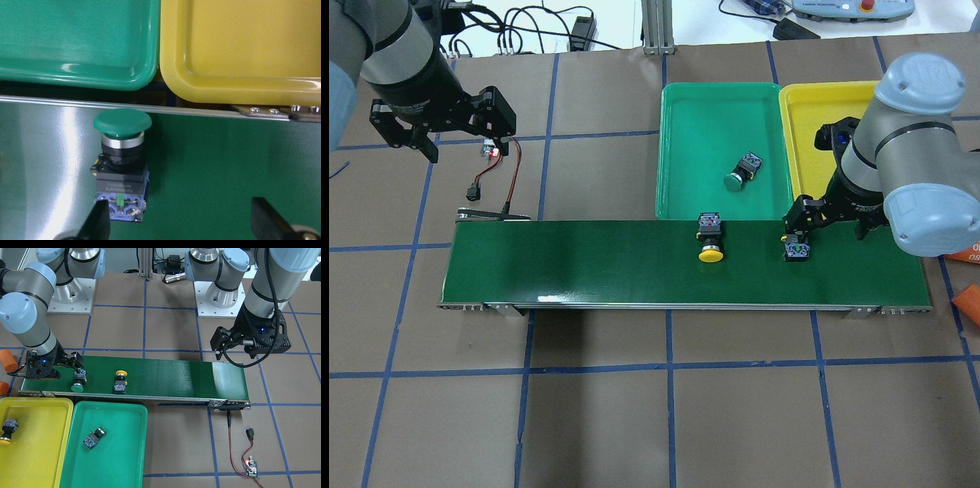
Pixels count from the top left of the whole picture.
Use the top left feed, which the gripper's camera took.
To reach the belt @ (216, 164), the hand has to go right.
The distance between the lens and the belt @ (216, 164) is 7 in.
